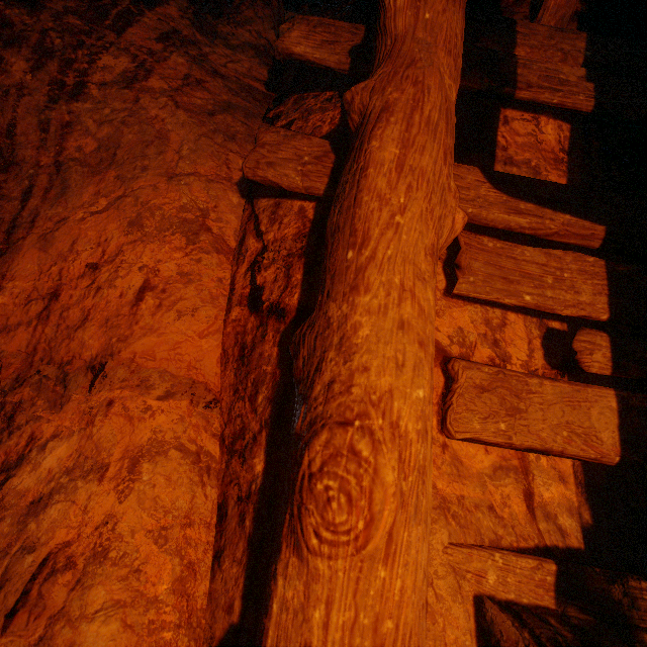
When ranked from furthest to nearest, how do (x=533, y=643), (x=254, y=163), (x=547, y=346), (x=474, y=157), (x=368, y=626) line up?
1. (x=474, y=157)
2. (x=547, y=346)
3. (x=254, y=163)
4. (x=533, y=643)
5. (x=368, y=626)

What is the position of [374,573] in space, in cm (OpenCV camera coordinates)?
(9, 44, 57)

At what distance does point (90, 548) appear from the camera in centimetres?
88

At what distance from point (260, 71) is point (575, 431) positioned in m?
2.46

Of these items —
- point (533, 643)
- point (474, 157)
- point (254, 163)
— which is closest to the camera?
point (533, 643)

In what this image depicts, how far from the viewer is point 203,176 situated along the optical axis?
150 cm

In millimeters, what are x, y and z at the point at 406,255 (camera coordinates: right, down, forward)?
(205, -167, 794)

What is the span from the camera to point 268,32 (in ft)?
6.96

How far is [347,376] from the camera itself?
647 mm

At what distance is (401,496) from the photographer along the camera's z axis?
0.58m

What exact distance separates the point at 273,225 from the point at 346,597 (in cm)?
121

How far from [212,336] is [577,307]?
134 centimetres

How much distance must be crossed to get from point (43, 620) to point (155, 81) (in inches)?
85.0

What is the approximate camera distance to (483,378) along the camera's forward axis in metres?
1.05

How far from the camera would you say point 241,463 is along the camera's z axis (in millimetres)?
1060

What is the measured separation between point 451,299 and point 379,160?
2.11 ft

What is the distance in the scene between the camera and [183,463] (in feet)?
3.44

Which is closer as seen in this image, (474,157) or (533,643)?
(533,643)

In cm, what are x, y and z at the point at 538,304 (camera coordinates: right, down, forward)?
(76, -7, 115)

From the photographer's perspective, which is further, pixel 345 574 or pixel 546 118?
pixel 546 118

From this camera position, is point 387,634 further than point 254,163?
No

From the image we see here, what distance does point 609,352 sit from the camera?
3.66ft

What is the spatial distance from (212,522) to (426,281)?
0.97 metres
